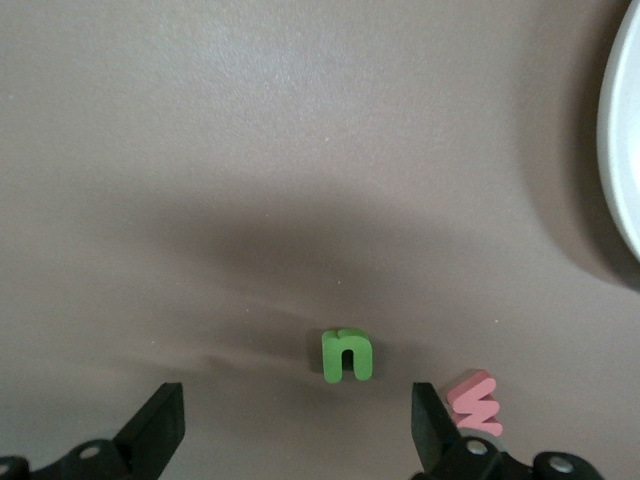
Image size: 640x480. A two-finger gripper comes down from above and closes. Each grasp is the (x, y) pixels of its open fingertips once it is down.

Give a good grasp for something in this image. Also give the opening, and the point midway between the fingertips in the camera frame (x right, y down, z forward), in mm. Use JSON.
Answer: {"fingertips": [[299, 355], [390, 349]], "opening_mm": 44, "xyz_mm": [11, 52, 186]}

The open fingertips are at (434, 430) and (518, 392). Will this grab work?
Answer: Yes

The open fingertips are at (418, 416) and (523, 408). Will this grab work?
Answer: Yes

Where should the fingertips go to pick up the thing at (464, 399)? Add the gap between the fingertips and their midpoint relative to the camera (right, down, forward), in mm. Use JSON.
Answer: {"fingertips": [[439, 429], [512, 389]], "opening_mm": 43, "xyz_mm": [80, 86, 201]}

